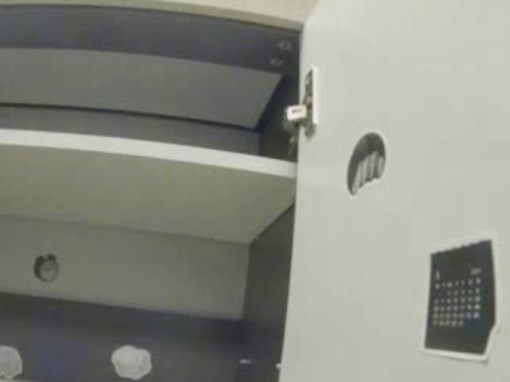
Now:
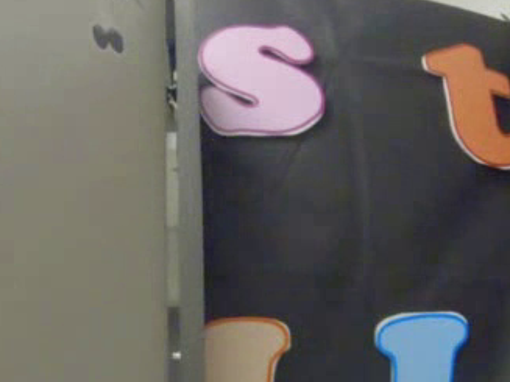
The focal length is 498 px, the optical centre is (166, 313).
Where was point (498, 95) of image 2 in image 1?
out of view
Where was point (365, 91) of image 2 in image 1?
hidden
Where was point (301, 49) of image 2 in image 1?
hidden
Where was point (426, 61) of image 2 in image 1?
hidden
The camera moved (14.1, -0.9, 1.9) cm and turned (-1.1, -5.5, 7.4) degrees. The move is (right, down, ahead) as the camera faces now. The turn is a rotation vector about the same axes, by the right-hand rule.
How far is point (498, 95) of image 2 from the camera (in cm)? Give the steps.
Match in image 1: out of view, so can't triangulate
Estimated depth ≈ 69.1 cm
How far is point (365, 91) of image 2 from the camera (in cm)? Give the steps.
Match in image 1: hidden, so can't triangulate
Estimated depth ≈ 68.9 cm
